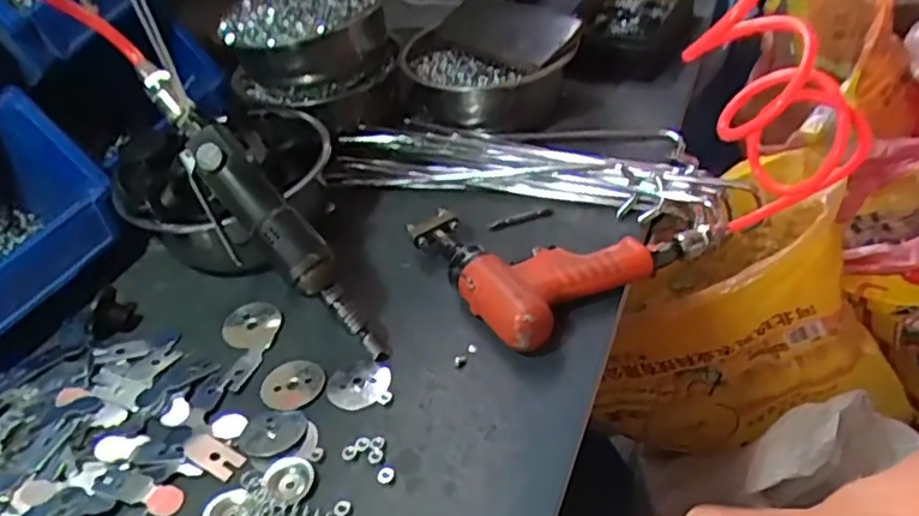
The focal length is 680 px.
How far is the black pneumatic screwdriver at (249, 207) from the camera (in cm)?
50.2
